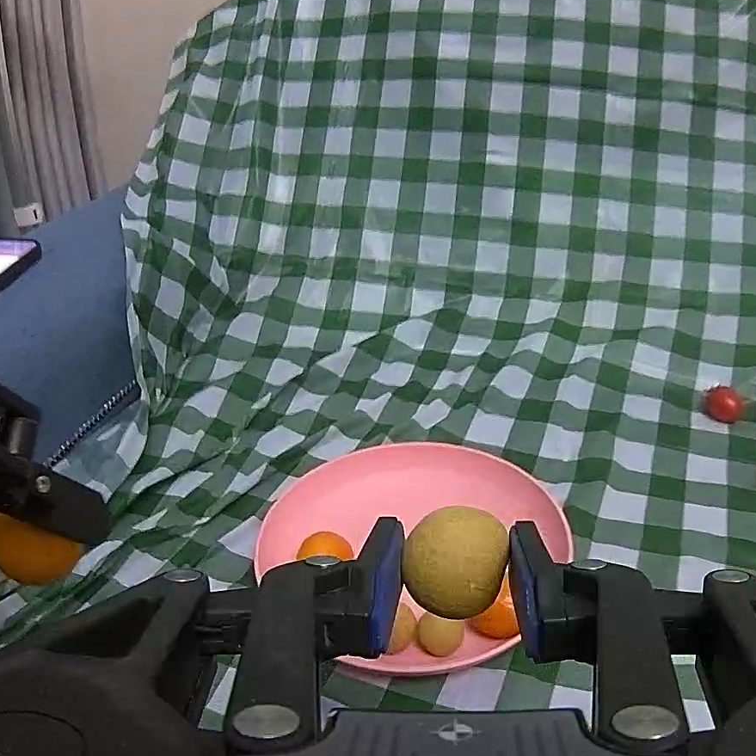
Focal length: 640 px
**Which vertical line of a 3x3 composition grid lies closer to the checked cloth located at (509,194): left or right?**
right

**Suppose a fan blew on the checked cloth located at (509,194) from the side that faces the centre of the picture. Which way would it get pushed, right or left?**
right

